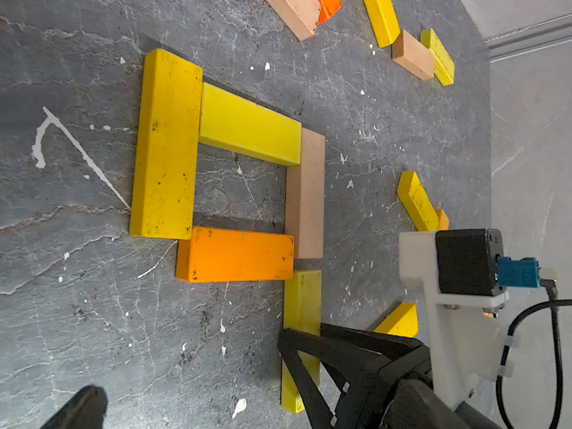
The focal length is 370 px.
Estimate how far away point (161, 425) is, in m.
0.194
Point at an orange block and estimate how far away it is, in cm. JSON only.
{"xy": [222, 255], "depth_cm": 21.0}
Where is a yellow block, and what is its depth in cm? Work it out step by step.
Location: (240, 127)
Edge pixels: (242, 154), (256, 104)
Size in pixels = √((256 - 242)² + (154 - 104)²) = 52 px
Real size ≈ 3.2 cm
Distance from the camera = focal length · real size / size in pixels = 370 · 3.2 / 52 = 22.8 cm
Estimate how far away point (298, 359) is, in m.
0.239
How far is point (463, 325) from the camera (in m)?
0.191
